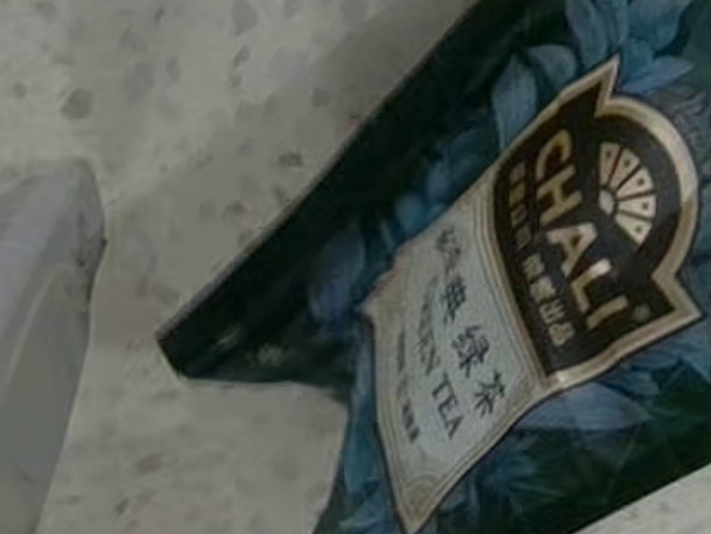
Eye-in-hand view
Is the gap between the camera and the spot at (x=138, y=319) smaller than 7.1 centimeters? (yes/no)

No

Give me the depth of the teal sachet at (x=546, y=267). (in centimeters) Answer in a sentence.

The teal sachet at (x=546, y=267) sits 14.1 centimeters from the camera.

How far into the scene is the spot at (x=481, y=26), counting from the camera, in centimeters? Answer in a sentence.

The camera sees the spot at (x=481, y=26) at a depth of 14.4 centimeters.

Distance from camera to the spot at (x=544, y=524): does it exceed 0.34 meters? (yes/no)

No

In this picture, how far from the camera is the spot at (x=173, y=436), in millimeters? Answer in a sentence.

From the viewpoint of this photo, the spot at (x=173, y=436) is 154 millimeters away.

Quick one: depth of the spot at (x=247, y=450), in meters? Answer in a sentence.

The estimated depth of the spot at (x=247, y=450) from the camera is 0.156 meters.

